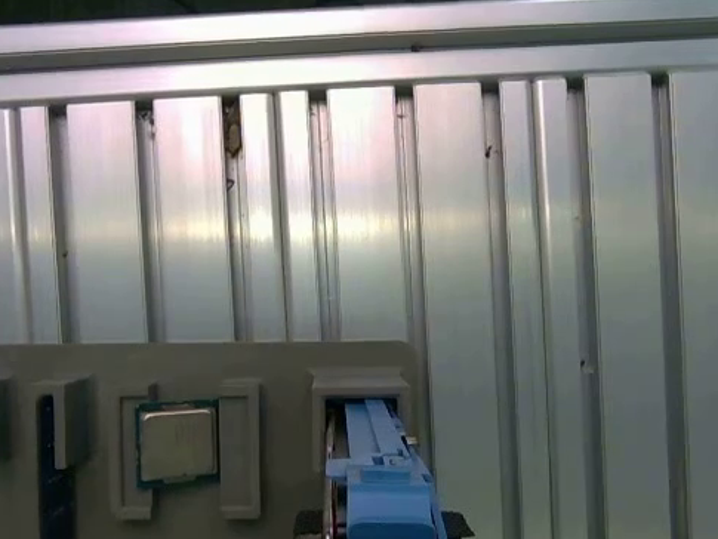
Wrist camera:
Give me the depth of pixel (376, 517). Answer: 121 mm.
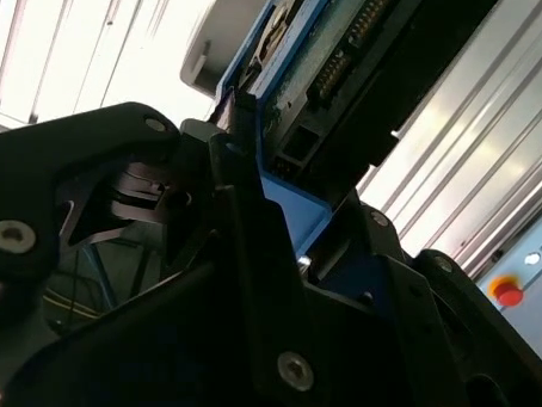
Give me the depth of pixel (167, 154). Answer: 111 mm.
